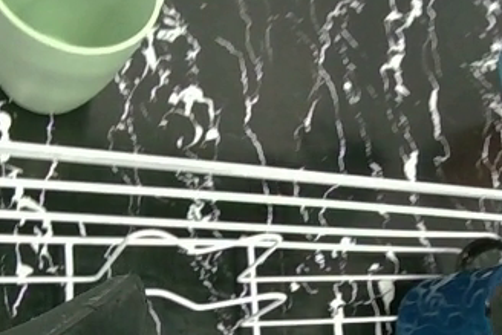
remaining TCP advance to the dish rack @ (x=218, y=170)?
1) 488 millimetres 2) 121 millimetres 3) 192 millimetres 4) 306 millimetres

3

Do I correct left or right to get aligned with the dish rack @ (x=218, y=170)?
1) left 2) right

1

